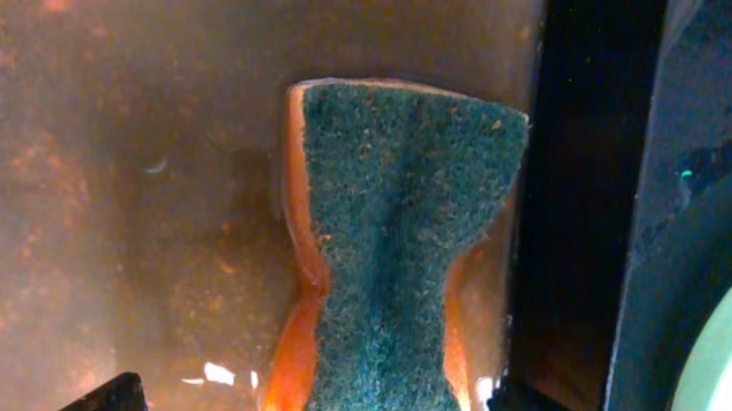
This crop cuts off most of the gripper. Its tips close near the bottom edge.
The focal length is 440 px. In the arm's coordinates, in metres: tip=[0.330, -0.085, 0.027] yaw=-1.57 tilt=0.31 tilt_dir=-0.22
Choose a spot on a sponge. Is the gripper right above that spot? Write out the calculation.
Sponge: at (397, 270)
Going straight down, the gripper lands at: (312, 398)
Gap right in the picture ≈ 0.017 m
Gap up in the picture ≈ 0.028 m
Picture right, in the arm's axes = (cos(yaw), sin(yaw)) = (cos(-1.57), sin(-1.57)) = (0.001, -1.000)
Picture up, in the arm's axes = (-sin(yaw), cos(yaw)) = (1.000, 0.001)
Move = gap right · picture right + gap up · picture up = 0.017 · (0.001, -1.000) + 0.028 · (1.000, 0.001) = (0.028, -0.017) m
Goal = tip + move = (0.330, -0.085) + (0.028, -0.017) = (0.358, -0.102) m
Distance to move = √(0.028² + (-0.017)²) = 0.033 m
Lined up (within 0.02 m)? 0.033 ≥ 0.02, so no
